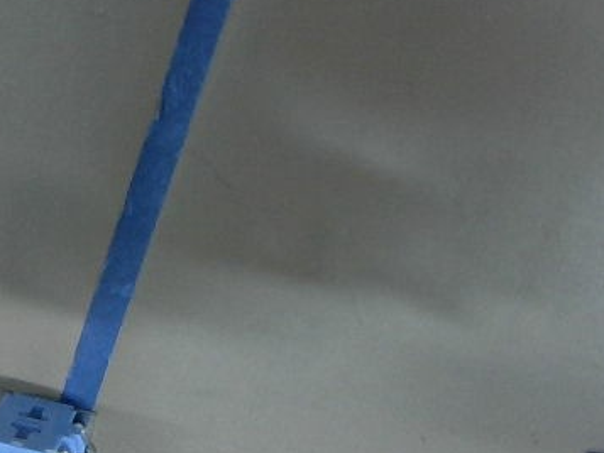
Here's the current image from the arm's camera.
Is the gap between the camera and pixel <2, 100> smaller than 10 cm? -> Nope.
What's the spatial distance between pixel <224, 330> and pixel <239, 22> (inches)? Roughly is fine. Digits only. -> 3
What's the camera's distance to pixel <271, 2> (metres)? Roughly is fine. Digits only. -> 0.20
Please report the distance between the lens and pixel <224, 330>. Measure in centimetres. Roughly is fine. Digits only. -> 22
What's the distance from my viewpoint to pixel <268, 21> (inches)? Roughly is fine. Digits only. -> 8
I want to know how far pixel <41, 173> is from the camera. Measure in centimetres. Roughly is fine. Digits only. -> 21
